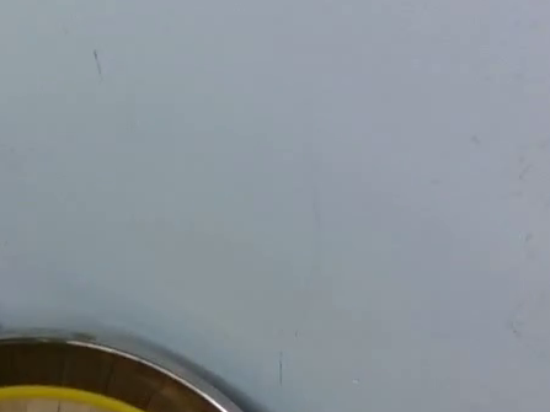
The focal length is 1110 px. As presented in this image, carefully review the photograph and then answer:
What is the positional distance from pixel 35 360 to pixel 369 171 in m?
0.242

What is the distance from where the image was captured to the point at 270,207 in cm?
53.0

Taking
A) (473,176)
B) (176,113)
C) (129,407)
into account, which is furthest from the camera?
(129,407)

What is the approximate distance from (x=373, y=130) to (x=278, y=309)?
137mm

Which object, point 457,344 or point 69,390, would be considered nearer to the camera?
point 457,344

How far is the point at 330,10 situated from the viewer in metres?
0.446

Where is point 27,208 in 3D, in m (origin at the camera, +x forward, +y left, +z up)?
(0.628, 0.141, -0.001)

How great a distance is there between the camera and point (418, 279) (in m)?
0.513

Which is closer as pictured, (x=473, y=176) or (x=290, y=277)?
(x=473, y=176)

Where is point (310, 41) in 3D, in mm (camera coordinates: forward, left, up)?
(460, -14, 66)

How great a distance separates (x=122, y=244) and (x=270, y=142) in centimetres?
13.7

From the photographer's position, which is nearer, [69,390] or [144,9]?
[144,9]

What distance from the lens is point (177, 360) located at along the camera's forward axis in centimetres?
64.3

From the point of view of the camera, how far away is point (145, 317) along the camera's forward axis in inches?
25.17

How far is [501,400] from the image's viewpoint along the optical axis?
536mm

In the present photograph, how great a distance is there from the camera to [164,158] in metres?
0.545

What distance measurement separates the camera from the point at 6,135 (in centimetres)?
59.2

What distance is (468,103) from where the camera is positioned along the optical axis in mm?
442

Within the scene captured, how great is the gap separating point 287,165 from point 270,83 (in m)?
0.043

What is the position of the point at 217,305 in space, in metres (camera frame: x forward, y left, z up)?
(0.597, 0.031, -0.053)

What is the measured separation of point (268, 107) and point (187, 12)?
54mm

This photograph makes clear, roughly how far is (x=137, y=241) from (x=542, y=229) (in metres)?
0.223

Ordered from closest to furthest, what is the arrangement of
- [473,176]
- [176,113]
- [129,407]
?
[473,176] < [176,113] < [129,407]
